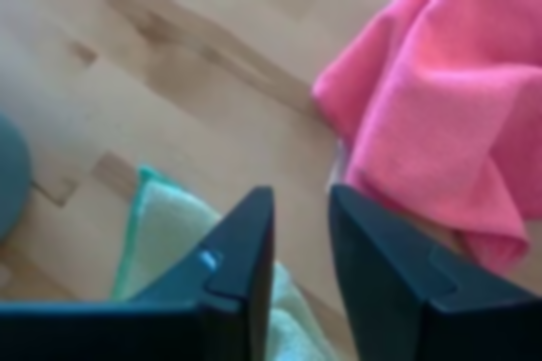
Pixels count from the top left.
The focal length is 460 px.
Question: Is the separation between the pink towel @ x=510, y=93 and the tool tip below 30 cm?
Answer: Yes.

